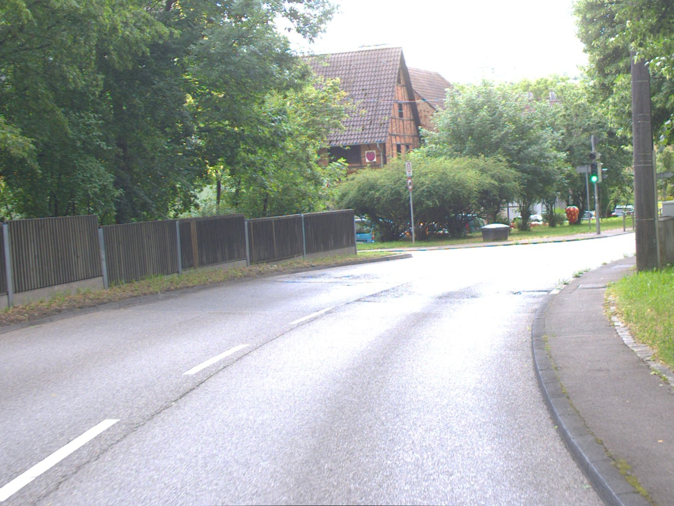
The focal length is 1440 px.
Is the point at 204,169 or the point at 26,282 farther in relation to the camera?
the point at 204,169

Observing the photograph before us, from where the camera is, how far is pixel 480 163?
215ft

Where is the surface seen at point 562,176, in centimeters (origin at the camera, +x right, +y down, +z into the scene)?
(1082, -363, 6931)

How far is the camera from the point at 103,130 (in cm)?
2491

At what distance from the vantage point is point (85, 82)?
2292 cm

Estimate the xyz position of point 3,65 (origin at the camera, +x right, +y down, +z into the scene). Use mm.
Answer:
(-5354, -2991, 23135)

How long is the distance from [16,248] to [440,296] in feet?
27.3

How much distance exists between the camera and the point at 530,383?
13.3m

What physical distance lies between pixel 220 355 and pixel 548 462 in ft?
22.9

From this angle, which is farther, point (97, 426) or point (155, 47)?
point (155, 47)

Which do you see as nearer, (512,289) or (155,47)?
(155,47)

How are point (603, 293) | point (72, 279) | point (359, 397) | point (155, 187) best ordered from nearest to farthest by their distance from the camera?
point (359, 397) → point (72, 279) → point (603, 293) → point (155, 187)

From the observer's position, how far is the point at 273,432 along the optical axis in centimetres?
1025

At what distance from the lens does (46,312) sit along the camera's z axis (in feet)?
64.9

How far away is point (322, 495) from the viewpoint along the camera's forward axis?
26.1 ft

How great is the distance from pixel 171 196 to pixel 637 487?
74.8 feet

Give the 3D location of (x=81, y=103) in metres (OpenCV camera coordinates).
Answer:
(-4.64, -2.70, 26.19)

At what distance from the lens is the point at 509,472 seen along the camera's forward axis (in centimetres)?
876

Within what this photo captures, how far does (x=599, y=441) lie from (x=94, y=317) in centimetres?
1236

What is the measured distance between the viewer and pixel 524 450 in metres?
9.58

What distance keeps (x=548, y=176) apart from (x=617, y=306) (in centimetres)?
4843

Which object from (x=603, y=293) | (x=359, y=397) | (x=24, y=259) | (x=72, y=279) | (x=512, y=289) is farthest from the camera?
(x=512, y=289)

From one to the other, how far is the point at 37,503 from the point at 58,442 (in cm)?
213
